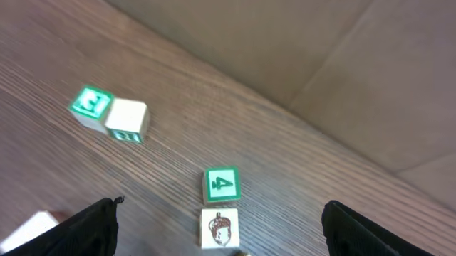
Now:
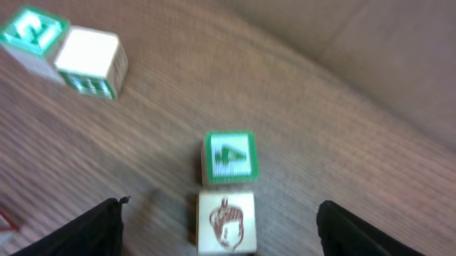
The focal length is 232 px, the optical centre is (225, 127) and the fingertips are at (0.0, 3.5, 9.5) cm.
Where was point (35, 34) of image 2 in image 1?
[93, 104]
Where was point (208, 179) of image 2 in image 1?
[207, 199]
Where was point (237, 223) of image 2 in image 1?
[226, 228]
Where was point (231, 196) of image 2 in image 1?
[222, 210]
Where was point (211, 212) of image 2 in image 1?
[209, 221]
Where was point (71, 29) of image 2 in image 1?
[115, 99]
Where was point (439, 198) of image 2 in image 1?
[378, 209]
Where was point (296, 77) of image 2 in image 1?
[272, 121]
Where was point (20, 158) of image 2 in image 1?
[80, 187]
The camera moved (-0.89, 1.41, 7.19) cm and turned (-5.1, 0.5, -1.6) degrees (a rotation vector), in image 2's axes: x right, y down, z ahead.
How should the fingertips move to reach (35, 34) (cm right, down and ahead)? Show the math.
Same point in image 1: (93, 104)
Lens distortion: small
Corrected for the turn = (93, 104) rotated by (5.1, -0.5, 1.6) degrees = (89, 79)
Disparity in x = 89 - 35 = 54 px
Pixels from centre = 89 - 225 = -136 px
Depth = (focal length × move right - pixels from centre × move ahead) / disparity = (232 × (-0.89) - (-136) × 7.19) / 54 = (-206.48 - (-977.84)) / 54 = 771.36 / 54 = 14.3 cm
Right of the camera ≈ -11.9 cm
Down from the camera ≈ -5.8 cm
Offset = (right, down, depth) - fingertips = (-11.9, -5.8, 14.3) - (0.0, 3.5, 9.5) = (-11.9, -9.3, 4.8) cm
Between the fingers? no
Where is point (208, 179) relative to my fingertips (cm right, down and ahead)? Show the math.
Same point in image 1: (207, 199)
Lens distortion: small
Corrected for the turn = (207, 199) rotated by (5.1, -0.5, 1.6) degrees = (204, 176)
Disparity in x = 204 - 208 = -4 px, too small to triangulate
Estimated depth ≈ 12.6 cm
Right of the camera = (x - centre x) × depth / focal length = (208 - 225) × 12.6 / 232 = -0.9 cm
Down from the camera = (y - centre y) × depth / focal length = (179 - 127) × 12.6 / 232 = 2.8 cm
Offset = (right, down, depth) - fingertips = (-0.9, 2.8, 12.6) - (0.0, 3.5, 9.5) = (-0.9, -0.7, 3.1) cm
Between the fingers? no
